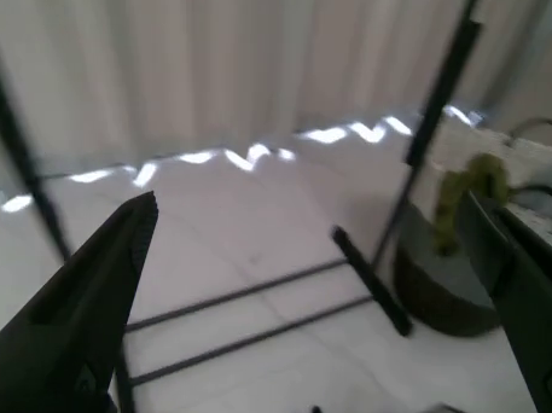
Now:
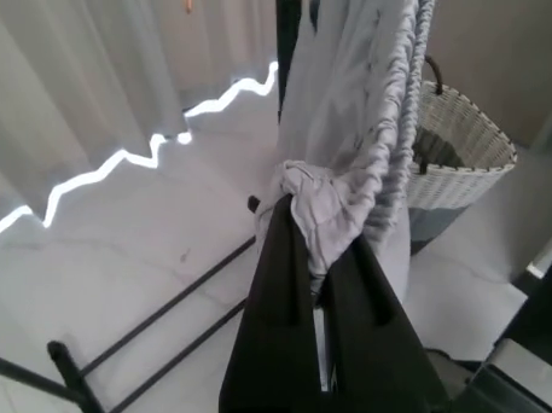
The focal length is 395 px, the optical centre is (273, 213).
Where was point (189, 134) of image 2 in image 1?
[291, 153]
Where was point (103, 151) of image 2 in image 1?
[209, 140]
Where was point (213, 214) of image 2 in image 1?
[293, 230]
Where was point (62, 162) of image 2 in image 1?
[173, 137]
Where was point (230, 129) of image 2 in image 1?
[330, 163]
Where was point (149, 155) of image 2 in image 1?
[245, 157]
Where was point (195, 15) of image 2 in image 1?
[339, 48]
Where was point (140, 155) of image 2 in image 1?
[238, 155]
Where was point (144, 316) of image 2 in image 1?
[198, 300]
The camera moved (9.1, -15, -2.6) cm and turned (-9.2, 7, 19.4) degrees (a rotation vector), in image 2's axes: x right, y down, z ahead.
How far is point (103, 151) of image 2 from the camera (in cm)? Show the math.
Same point in image 1: (209, 140)
Lens distortion: small
Corrected for the turn = (209, 140) rotated by (9.2, -7, -19.4) degrees = (122, 106)
Shift in y = 106 - 151 = -45 px
Pixels from centre = 106 - 213 = -107 px
Depth = (focal length * move down - pixels from centre * move ahead) / shift = (395 * (-15) - (-107) * (-2.6)) / (-45) = (-5925 - 278.2) / (-45) = -6203.2 / (-45) = 137.8 cm
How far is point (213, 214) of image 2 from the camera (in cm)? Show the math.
Same point in image 1: (293, 230)
Lens distortion: small
Corrected for the turn = (293, 230) rotated by (9.2, -7, -19.4) degrees = (239, 168)
Shift in y = 168 - 214 = -46 px
Pixels from centre = 168 - 213 = -45 px
Depth = (focal length * move down - pixels from centre * move ahead) / shift = (395 * (-15) - (-45) * (-2.6)) / (-46) = (-5925 - 117) / (-46) = -6042 / (-46) = 131.3 cm
